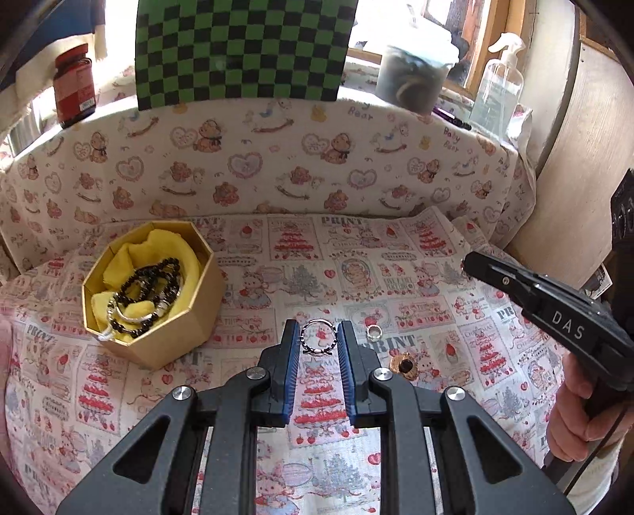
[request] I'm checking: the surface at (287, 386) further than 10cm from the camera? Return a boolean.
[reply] False
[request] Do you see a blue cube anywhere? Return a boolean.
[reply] False
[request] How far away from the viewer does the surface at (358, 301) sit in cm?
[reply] 21.7cm
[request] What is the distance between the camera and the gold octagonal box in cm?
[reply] 16.9cm
